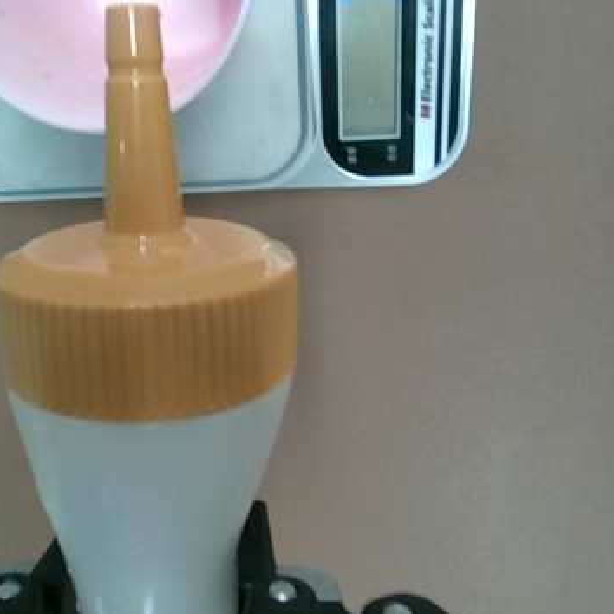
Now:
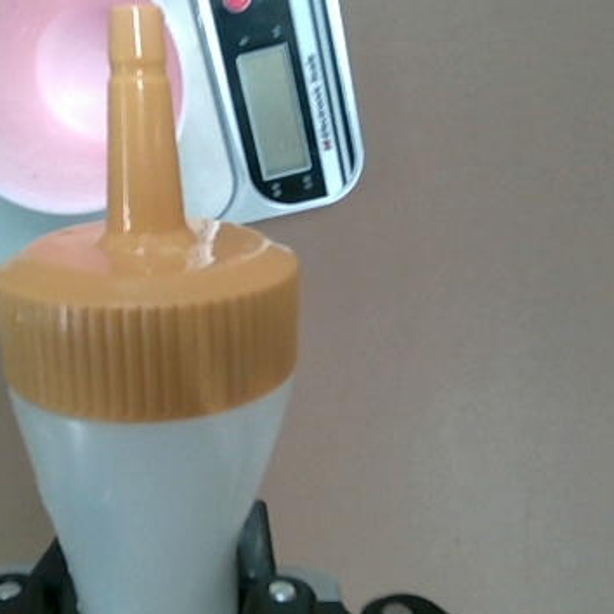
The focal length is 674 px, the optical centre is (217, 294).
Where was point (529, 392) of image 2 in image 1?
[602, 454]
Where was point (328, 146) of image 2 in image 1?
[427, 113]
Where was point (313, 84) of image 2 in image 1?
[425, 29]
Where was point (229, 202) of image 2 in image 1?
[291, 158]
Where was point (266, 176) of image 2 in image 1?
[342, 135]
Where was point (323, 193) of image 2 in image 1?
[408, 170]
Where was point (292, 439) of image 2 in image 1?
[310, 444]
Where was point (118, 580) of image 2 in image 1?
moved
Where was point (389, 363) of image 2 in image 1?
[442, 384]
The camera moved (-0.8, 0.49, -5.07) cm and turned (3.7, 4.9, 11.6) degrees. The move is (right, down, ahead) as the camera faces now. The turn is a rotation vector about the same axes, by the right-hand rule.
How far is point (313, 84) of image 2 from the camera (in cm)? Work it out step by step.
Match in image 1: (425, 29)
Lens distortion: small
Without the rotation = (425, 29) rotated by (-3.7, -4.9, -11.6) degrees = (309, 53)
Shift in y = 53 - 84 = -31 px
Pixels from centre = 53 - 294 = -241 px
Depth = (focal length × move down - pixels from centre × move ahead) / shift = (674 × 0.49 - (-241) × (-5.07)) / (-31) = (330.26 - 1221.87) / (-31) = -891.61 / (-31) = 28.8 cm
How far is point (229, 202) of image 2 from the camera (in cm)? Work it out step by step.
Match in image 1: (291, 158)
Lens distortion: small
Without the rotation = (291, 158) rotated by (-3.7, -4.9, -11.6) degrees = (209, 197)
Shift in x = 209 - 229 = -20 px
Pixels from centre = 209 - 217 = -8 px
Depth = (focal length × move right - pixels from centre × move ahead) / shift = (674 × (-0.8) - (-8) × (-5.07)) / (-20) = (-539.2 - 40.56) / (-20) = -579.76 / (-20) = 29.0 cm
